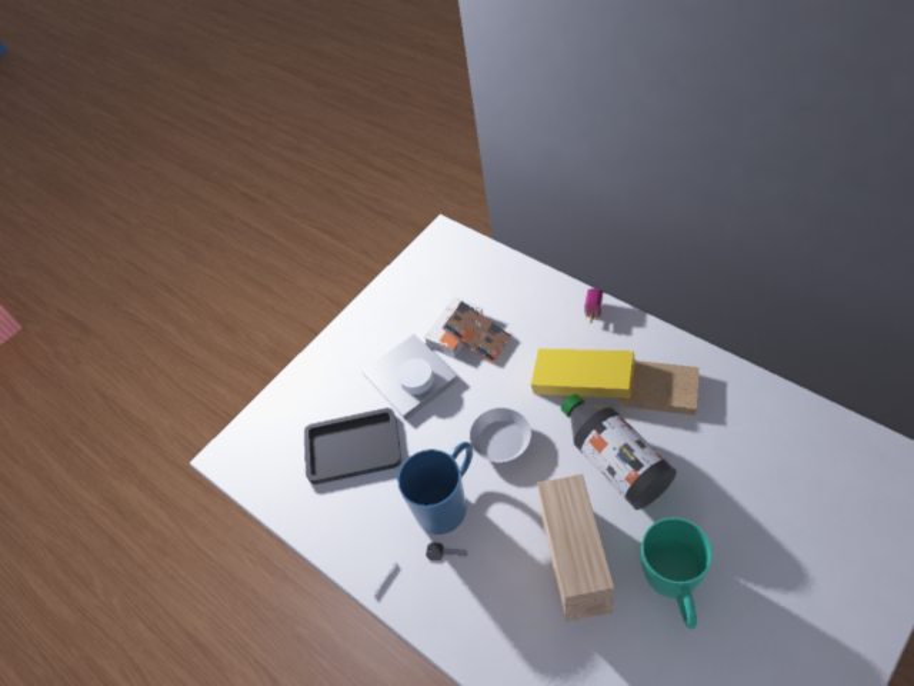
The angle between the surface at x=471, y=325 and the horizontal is 26°.
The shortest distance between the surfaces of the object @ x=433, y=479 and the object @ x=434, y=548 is 0.011 metres.
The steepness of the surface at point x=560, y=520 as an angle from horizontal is 0°.
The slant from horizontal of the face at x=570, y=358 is 8°.
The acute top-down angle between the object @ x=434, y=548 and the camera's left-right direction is 7°.
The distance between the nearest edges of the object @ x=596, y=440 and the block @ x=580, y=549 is 0.034 metres.
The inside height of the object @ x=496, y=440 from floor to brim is 0.016 metres.
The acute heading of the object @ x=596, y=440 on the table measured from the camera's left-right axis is 55°.
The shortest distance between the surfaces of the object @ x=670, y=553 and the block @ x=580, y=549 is 0.040 metres.
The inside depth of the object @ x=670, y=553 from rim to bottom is 0.065 metres.
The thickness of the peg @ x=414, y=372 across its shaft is 0.047 metres.
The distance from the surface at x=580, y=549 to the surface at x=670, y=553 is 0.133 metres.
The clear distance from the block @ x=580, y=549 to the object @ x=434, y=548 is 0.096 metres.
